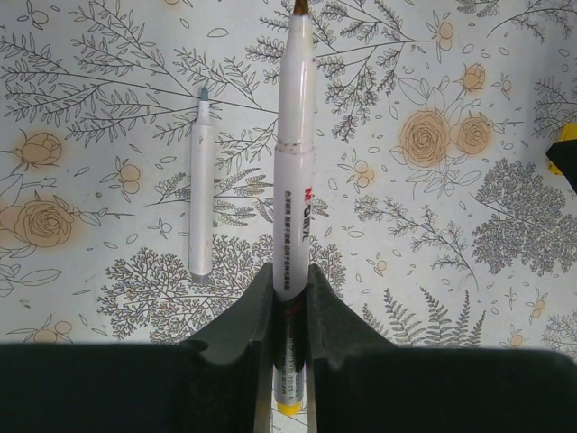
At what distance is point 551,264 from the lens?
32.1 centimetres

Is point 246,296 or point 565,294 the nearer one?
point 246,296

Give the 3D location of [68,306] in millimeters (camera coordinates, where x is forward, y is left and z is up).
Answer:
(224, 126, -52)

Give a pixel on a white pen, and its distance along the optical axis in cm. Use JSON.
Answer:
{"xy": [294, 153], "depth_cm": 9.1}

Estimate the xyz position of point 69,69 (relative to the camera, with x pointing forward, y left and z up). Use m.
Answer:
(0.203, 0.113, 0.076)

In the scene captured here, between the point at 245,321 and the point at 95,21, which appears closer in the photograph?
the point at 245,321

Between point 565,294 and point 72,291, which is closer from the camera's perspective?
point 72,291

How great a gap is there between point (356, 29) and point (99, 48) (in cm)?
14.8

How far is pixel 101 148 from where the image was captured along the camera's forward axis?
213 millimetres

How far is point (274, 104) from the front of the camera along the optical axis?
0.768 ft

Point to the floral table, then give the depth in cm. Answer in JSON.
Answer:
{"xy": [30, 81], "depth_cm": 19.9}

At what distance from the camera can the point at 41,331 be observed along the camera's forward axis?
222 millimetres

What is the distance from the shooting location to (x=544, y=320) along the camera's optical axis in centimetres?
33.1

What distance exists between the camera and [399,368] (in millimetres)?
33

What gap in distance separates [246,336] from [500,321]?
0.31 meters

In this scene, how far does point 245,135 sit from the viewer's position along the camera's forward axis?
0.765 feet

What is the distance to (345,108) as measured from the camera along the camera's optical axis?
0.25m

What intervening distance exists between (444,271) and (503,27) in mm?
179
